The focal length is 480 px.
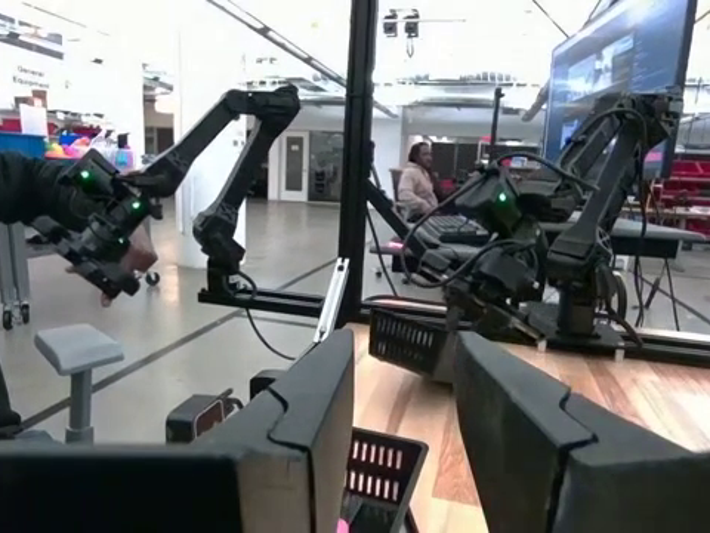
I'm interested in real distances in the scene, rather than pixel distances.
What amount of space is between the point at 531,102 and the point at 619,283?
4.75 metres

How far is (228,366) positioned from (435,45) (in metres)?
3.86

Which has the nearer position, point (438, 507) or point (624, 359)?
point (438, 507)

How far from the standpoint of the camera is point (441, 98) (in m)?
5.03

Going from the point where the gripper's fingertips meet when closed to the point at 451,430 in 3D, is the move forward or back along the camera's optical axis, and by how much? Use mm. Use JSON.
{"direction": "forward", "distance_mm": 375}

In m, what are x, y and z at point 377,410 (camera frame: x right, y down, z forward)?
(0.025, 0.155, 0.515)

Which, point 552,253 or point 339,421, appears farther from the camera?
point 552,253

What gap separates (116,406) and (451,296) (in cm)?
213.0

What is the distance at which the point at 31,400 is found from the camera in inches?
88.36

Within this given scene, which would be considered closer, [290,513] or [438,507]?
[290,513]

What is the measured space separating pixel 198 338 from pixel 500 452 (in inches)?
128.90

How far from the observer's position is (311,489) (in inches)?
2.40

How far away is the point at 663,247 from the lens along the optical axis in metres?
1.14

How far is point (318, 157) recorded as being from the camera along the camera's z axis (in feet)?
17.34

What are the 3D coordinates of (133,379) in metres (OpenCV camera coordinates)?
(-1.156, 0.591, 2.506)

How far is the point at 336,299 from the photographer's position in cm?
75.9

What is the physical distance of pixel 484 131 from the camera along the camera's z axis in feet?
16.76

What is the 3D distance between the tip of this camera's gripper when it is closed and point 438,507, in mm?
313

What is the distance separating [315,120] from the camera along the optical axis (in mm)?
5205

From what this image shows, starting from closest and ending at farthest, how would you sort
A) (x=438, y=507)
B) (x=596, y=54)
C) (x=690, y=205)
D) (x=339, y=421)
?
(x=339, y=421), (x=438, y=507), (x=596, y=54), (x=690, y=205)

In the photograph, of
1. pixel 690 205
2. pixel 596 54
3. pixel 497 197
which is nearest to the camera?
pixel 497 197

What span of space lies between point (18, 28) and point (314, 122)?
115.97 inches

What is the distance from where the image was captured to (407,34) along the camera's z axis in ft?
15.94

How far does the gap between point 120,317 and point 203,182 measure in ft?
4.76

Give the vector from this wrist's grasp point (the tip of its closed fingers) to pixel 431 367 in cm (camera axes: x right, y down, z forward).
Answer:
(7.9, 10.1, 46.1)

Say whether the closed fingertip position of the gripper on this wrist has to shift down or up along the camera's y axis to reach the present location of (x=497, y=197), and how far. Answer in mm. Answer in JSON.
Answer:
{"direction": "up", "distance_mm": 103}

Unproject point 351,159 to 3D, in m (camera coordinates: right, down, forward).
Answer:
(-0.006, -0.170, 0.762)
